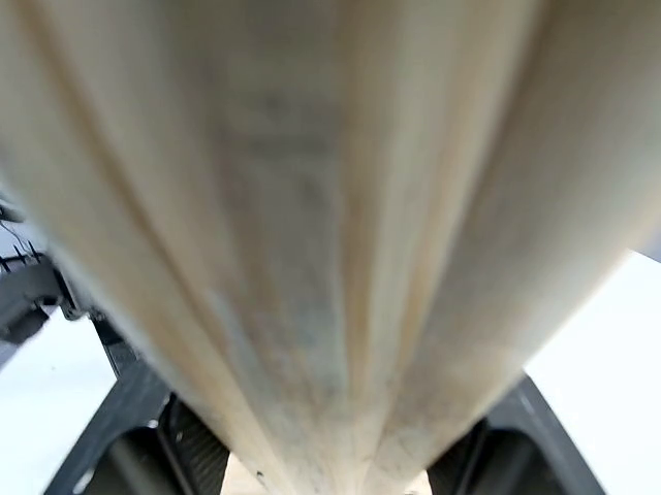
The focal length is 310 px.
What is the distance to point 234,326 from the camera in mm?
56

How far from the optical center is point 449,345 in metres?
0.05

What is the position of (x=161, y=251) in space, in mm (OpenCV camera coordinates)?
(-27, -3, 52)

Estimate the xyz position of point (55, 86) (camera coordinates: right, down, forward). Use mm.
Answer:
(-39, -26, 45)

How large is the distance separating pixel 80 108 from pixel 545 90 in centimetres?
6.4

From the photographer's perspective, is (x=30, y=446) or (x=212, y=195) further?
(x=30, y=446)

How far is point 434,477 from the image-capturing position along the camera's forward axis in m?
0.07

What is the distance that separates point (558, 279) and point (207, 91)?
60 millimetres

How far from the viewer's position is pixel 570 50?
0.04m

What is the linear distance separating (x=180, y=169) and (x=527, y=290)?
5.7cm

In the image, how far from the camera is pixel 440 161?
0.146ft

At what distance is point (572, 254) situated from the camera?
1.91 inches

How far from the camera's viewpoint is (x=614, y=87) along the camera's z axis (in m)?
0.04

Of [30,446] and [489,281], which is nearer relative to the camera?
[489,281]

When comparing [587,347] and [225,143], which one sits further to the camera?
[587,347]

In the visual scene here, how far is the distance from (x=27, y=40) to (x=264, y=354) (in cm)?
6.1

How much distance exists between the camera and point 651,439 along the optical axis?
0.614ft

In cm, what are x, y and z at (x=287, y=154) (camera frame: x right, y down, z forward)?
(-0.5, -1.6, 4.5)

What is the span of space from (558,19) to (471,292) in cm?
3.7

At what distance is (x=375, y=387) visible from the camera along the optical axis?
2.30 inches

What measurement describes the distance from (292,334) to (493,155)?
4.2 cm
